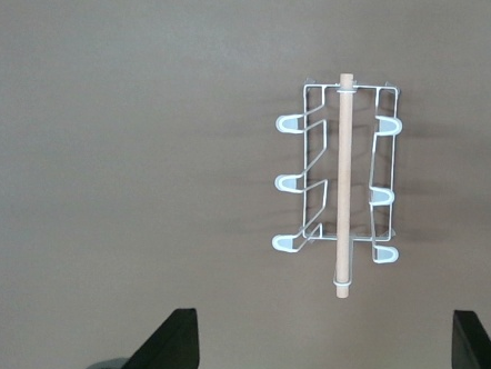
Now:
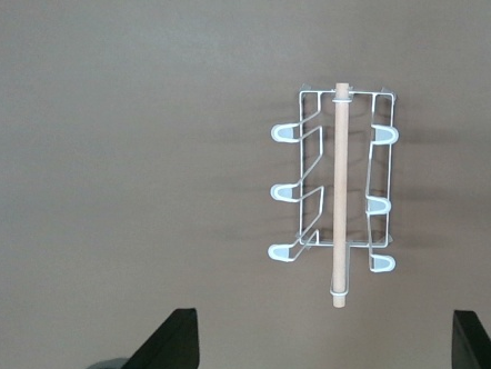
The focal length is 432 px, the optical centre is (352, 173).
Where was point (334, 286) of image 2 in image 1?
[338, 276]
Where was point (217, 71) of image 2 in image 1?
[222, 65]
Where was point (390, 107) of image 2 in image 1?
[393, 101]
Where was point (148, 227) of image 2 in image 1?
[153, 220]
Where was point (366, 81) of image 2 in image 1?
[369, 76]
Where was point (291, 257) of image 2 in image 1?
[295, 248]
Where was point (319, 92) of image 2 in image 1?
[323, 86]
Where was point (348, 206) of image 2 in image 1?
[351, 198]
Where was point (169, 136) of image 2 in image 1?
[174, 129]
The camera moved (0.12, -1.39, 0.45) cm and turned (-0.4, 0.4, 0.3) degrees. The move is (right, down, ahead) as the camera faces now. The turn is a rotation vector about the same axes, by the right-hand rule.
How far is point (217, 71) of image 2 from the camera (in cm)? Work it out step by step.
In image 1: (222, 65)
Lens distortion: small
Corrected for the turn = (222, 65) rotated by (0.4, -0.4, -0.3) degrees = (218, 62)
Shift in y = 62 - 71 = -9 px, too small to triangulate
Depth by eye: about 61.0 cm
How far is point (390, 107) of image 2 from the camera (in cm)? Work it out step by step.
In image 1: (393, 101)
Lens distortion: small
Corrected for the turn = (393, 101) rotated by (0.4, -0.4, -0.3) degrees = (390, 98)
Shift in y = 98 - 107 = -9 px, too small to triangulate
Depth by eye: about 61.2 cm
